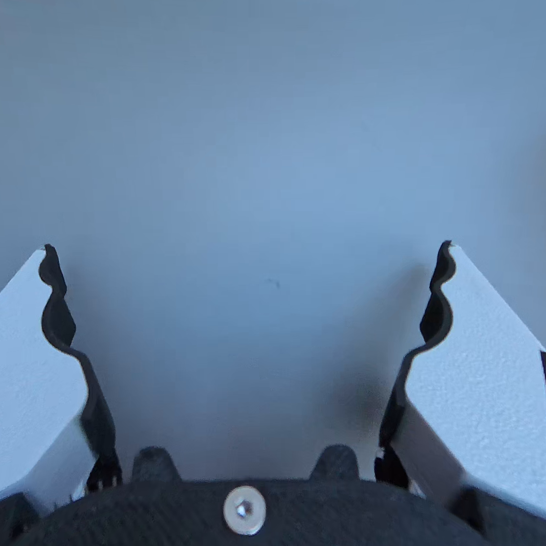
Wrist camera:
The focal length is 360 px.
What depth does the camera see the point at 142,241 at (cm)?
15.2
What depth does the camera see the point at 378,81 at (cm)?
17.9
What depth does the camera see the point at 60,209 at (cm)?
15.4
